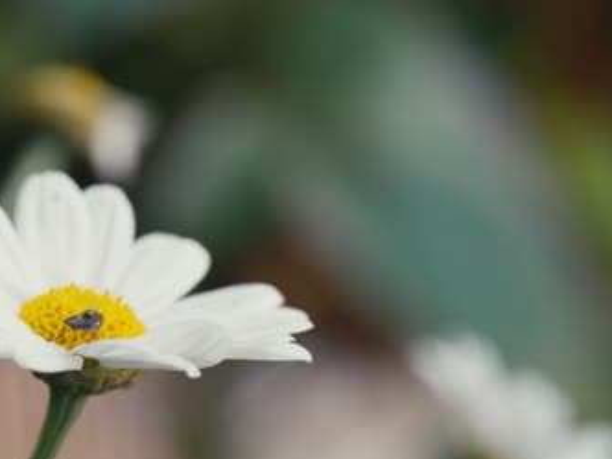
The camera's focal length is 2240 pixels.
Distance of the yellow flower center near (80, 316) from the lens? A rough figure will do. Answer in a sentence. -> It's 22 cm away.
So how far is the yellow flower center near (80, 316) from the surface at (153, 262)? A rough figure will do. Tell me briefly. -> Just about 2 cm.
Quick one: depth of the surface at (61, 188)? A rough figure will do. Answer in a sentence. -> Its depth is about 24 cm.
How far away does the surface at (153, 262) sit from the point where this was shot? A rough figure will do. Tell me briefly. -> 24 cm.
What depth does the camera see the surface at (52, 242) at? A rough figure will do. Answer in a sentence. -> The depth is 24 cm.
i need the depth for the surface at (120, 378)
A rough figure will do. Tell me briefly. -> Looks like 22 cm.
